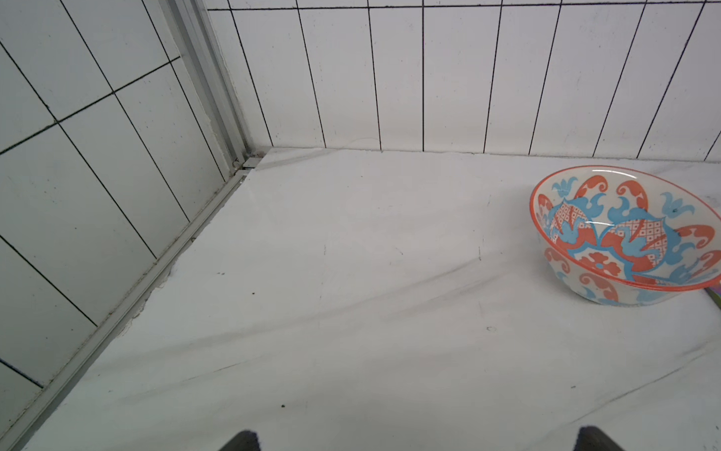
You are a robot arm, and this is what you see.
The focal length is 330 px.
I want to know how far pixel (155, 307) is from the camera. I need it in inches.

approx. 10.7 inches

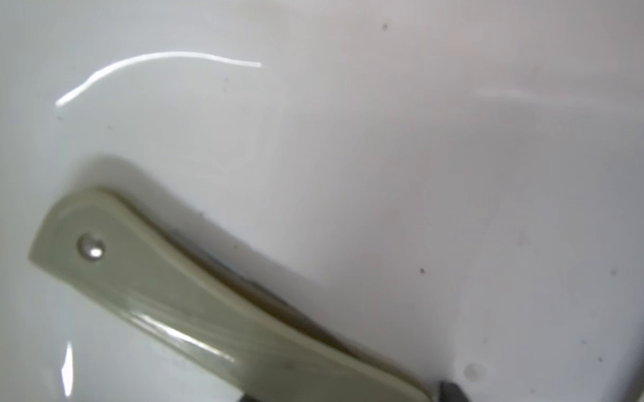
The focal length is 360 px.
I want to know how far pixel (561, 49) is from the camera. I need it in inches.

approx. 2.7 inches

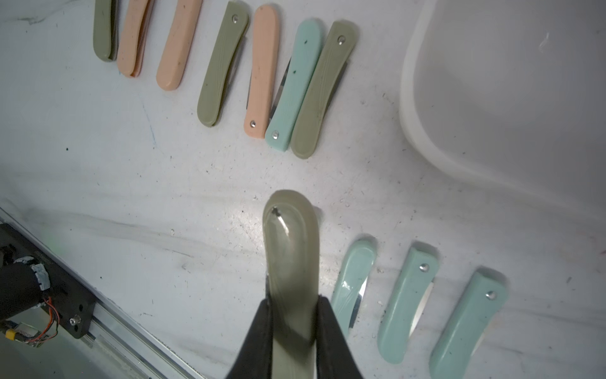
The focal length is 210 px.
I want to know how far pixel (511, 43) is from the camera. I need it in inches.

approx. 5.7 inches

